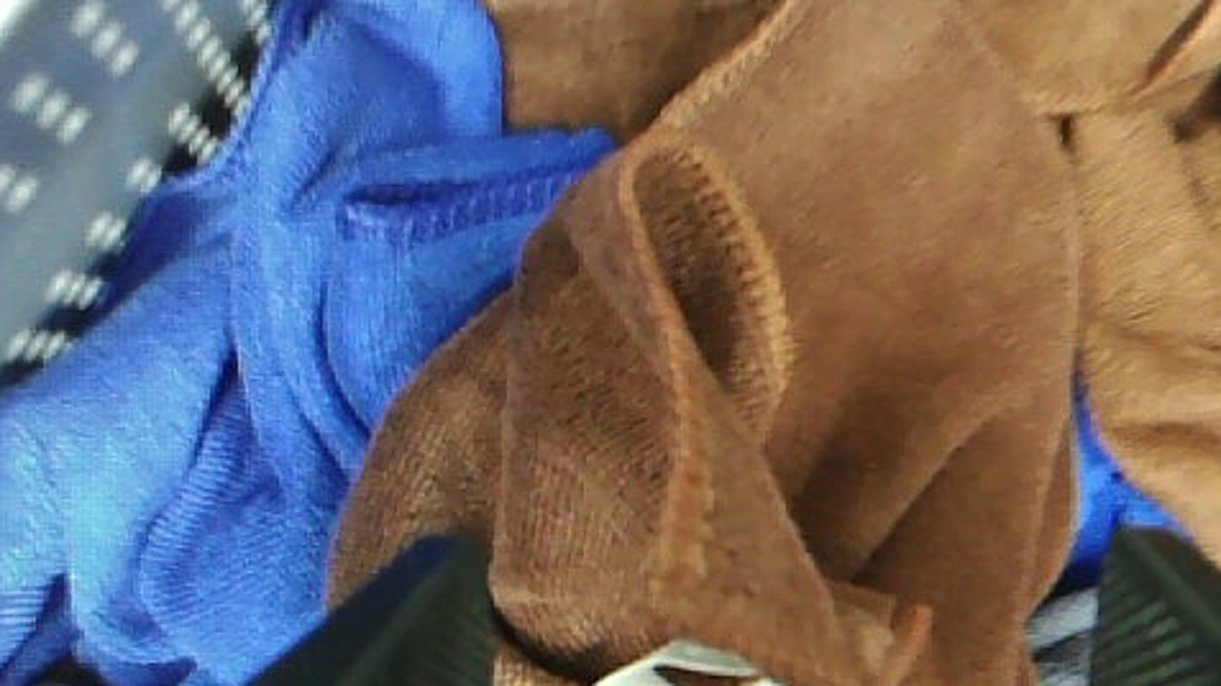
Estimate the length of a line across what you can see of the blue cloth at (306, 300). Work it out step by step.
Actual size ≈ 12.9 cm
Edges: (29, 682), (497, 38)
Size in the image = sqrt((497 - 29)^2 + (682 - 38)^2) = 796 px
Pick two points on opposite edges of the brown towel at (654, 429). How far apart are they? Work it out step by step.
Actual size ≈ 11.5 cm
Edges: (387, 420), (1062, 445)
Size in the image = sqrt((1062 - 387)^2 + (445 - 420)^2) = 675 px
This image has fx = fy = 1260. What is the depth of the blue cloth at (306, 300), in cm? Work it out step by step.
Distance from the camera = focal length * actual size / size in the image = 1260 * 12.9 / 796 = 20.4 cm
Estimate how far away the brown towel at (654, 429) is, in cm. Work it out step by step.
Distance from the camera = focal length * actual size / size in the image = 1260 * 11.5 / 675 = 21.5 cm
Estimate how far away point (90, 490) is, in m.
0.188
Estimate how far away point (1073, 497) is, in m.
0.240
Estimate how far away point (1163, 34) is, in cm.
25.2
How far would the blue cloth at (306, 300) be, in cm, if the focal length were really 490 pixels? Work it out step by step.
Distance from the camera = focal length * actual size / size in the image = 490 * 12.9 / 796 = 7.9 cm
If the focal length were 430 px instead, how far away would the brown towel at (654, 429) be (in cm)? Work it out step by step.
Distance from the camera = focal length * actual size / size in the image = 430 * 11.5 / 675 = 7.3 cm
